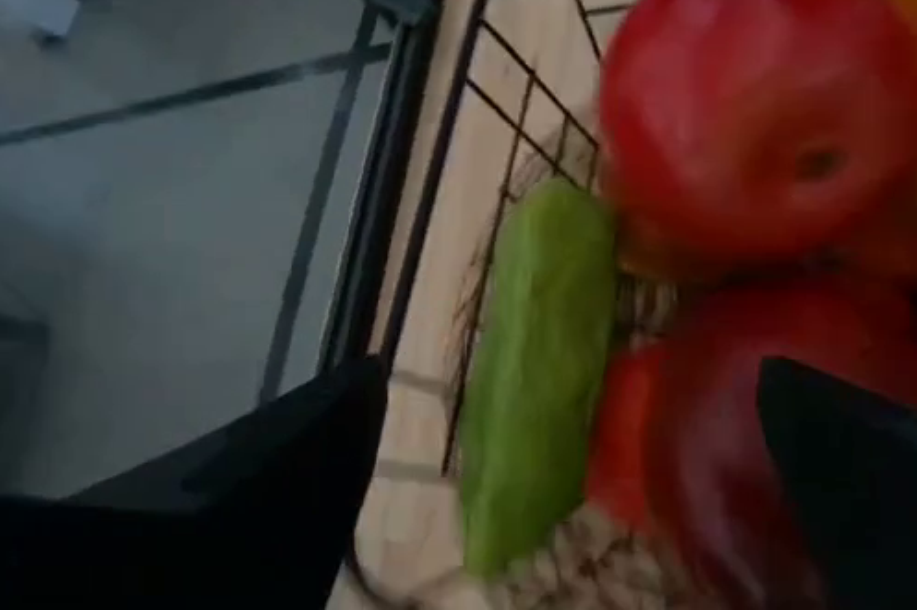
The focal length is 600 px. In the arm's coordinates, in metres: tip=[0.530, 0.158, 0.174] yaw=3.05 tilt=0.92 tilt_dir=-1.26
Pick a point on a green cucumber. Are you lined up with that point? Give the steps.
Green cucumber: at (535, 371)
Spot straight below the gripper: (642, 427)
Offset right in the picture ~ -0.023 m
Offset up in the picture ~ 0.014 m
Picture right, in the arm's axes = (cos(yaw), sin(yaw)) = (cos(3.05), sin(3.05)) = (-0.996, 0.091)
Picture up, in the arm's axes = (-sin(yaw), cos(yaw)) = (-0.091, -0.996)
Move = offset right * picture right + offset up * picture up = -0.023 * (-0.996, 0.091) + 0.014 * (-0.091, -0.996) = (0.022, -0.016) m
Goal = tip + move = (0.530, 0.158) + (0.022, -0.016) = (0.552, 0.142) m
Distance to move = sqrt(0.022**2 + (-0.016)**2) = 0.027 m
Lined up (within 0.02 m)? 0.027 >= 0.02, so no
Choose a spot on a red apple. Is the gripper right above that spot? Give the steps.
Red apple: at (768, 96)
Spot straight below the gripper: (642, 427)
Offset right in the picture ~ 0.041 m
Offset up in the picture ~ 0.053 m
Picture right, in the arm's axes = (cos(yaw), sin(yaw)) = (cos(3.05), sin(3.05)) = (-0.996, 0.091)
Picture up, in the arm's axes = (-sin(yaw), cos(yaw)) = (-0.091, -0.996)
Move = offset right * picture right + offset up * picture up = 0.041 * (-0.996, 0.091) + 0.053 * (-0.091, -0.996) = (-0.046, -0.049) m
Goal = tip + move = (0.530, 0.158) + (-0.046, -0.049) = (0.484, 0.109) m
Distance to move = sqrt((-0.046)**2 + (-0.049)**2) = 0.067 m
Lined up (within 0.02 m)? 0.067 >= 0.02, so no
